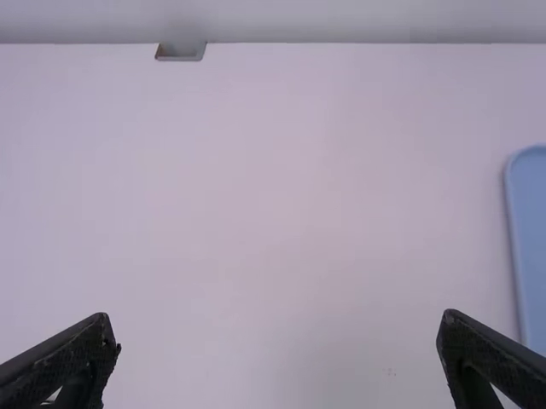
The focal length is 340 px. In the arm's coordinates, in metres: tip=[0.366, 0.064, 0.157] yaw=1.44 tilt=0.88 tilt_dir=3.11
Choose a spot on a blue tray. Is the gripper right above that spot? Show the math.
Blue tray: pixel (525, 168)
Going straight down, the gripper lands at: (306, 349)
Offset right in the image ≈ 0.207 m
Offset up in the image ≈ 0.151 m
Image right, in the arm's axes = (cos(yaw), sin(yaw)) = (cos(1.44), sin(1.44)) = (0.130, 0.991)
Image up, in the arm's axes = (-sin(yaw), cos(yaw)) = (-0.991, 0.130)
Move = offset right × image right + offset up × image up = 0.207 × (0.130, 0.991) + 0.151 × (-0.991, 0.130) = (-0.123, 0.225) m
Goal = tip + move = (0.366, 0.064) + (-0.123, 0.225) = (0.243, 0.289) m
Length of the move = √((-0.123)² + 0.225²) = 0.256 m
Lined up (within 0.02 m)? 0.256 ≥ 0.02, so no
